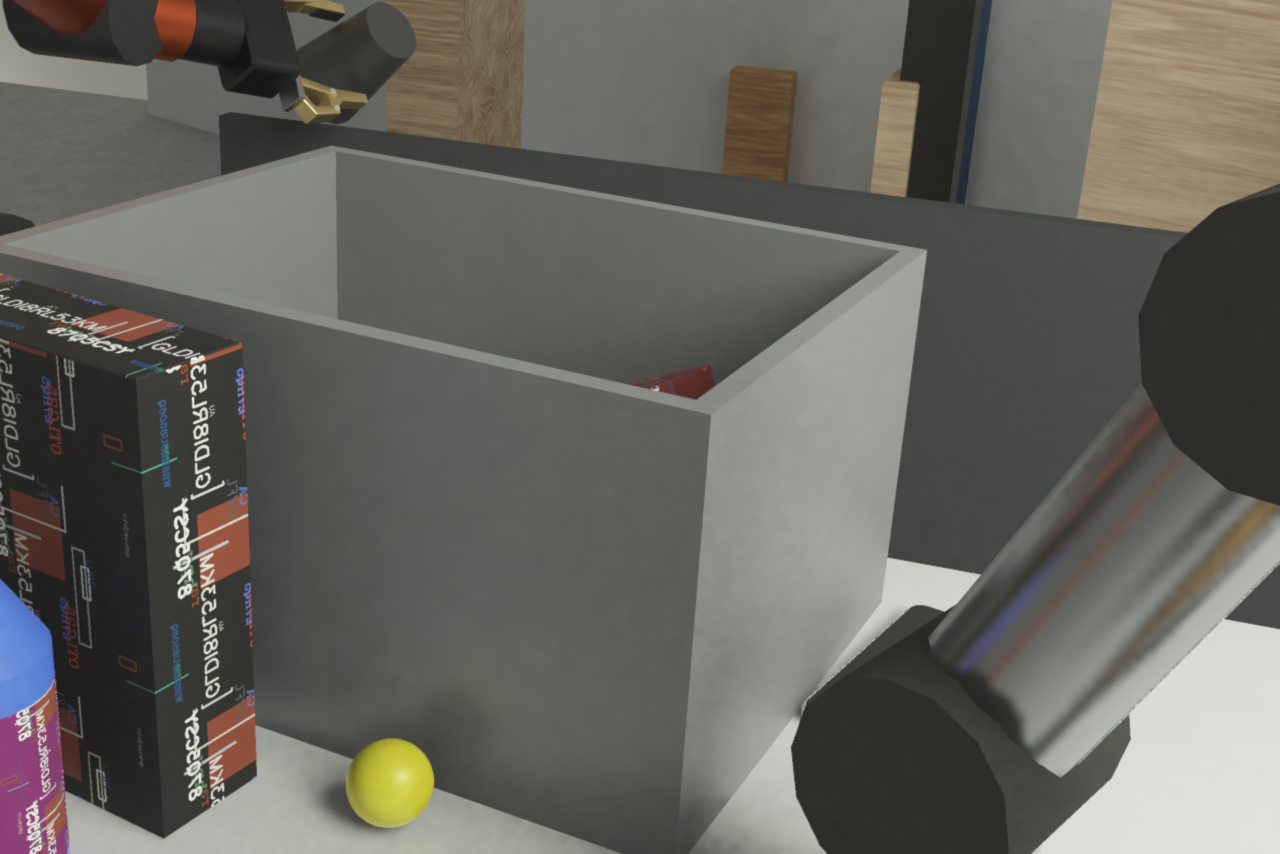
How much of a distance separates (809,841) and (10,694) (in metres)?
0.36

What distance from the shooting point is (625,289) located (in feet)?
3.19

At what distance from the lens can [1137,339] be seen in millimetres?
1283

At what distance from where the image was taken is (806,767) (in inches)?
23.58

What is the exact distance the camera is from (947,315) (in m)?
1.32

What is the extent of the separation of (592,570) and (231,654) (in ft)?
0.57

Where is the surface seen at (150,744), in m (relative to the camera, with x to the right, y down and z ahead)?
(-0.214, 0.139, 0.705)

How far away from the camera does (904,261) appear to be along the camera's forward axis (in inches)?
34.17

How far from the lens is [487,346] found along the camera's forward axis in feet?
3.37

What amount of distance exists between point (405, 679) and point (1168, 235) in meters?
0.77

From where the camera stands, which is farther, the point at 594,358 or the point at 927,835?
the point at 594,358

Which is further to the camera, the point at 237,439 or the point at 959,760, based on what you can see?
the point at 237,439

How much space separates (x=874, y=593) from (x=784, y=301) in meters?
0.18

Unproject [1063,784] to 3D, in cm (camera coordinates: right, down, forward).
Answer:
(15.2, 12.8, 57.7)

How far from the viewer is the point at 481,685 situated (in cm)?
73.7

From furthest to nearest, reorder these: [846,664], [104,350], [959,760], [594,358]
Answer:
[594,358]
[846,664]
[104,350]
[959,760]

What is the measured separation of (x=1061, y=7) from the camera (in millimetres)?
3448

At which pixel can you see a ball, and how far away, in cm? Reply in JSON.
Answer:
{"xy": [389, 783], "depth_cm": 71.8}
